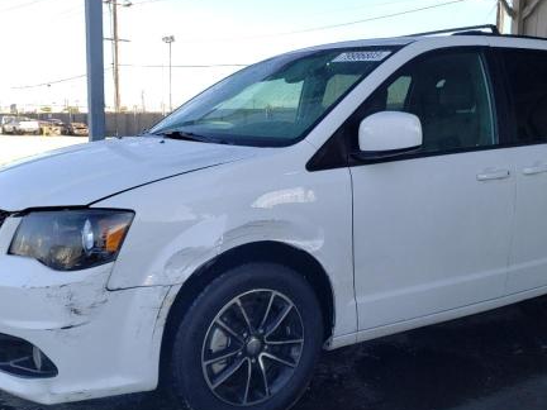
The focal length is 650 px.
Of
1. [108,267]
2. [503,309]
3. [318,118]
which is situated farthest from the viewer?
[503,309]

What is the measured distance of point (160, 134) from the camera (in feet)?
12.4

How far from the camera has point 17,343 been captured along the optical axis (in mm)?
2743

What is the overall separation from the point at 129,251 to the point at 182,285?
272 millimetres

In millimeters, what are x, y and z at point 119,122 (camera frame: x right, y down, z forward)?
(-11356, -6126, 48966)

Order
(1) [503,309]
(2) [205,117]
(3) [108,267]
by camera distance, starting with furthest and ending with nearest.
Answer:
(1) [503,309] > (2) [205,117] > (3) [108,267]

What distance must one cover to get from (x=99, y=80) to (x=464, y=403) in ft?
21.5

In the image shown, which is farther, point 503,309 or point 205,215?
point 503,309

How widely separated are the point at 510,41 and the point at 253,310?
229 centimetres

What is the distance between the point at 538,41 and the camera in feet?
13.1

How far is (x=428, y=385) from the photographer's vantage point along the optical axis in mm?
3461

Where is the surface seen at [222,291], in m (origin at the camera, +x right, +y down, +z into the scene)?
(-0.22, 0.37, 2.79)

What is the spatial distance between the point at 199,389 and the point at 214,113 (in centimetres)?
171

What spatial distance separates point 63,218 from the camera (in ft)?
8.72

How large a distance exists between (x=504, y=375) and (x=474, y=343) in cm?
50

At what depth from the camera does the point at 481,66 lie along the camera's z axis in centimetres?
368

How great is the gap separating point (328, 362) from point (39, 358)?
1731 millimetres

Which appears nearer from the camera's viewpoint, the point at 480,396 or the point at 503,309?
the point at 480,396

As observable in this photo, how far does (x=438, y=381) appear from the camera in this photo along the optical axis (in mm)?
3506

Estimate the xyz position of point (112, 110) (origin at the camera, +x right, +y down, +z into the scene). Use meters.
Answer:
(-13.63, -7.97, 56.09)

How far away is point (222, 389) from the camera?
2966 mm

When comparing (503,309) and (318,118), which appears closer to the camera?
(318,118)

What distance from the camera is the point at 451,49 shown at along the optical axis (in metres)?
3.58
